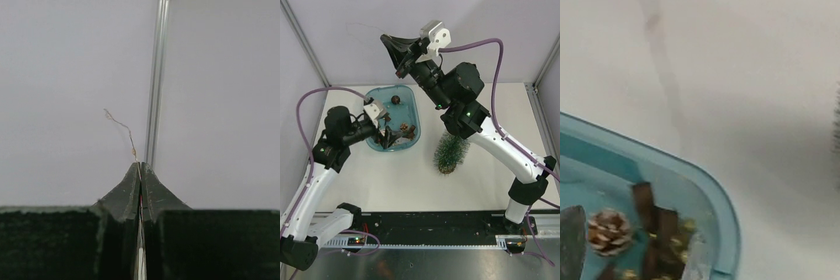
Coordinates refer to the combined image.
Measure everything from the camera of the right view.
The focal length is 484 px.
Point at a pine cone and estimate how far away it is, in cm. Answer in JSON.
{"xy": [609, 228], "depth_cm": 44.8}
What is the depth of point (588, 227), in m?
0.45
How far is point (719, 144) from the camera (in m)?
0.51
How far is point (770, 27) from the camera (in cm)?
58.1
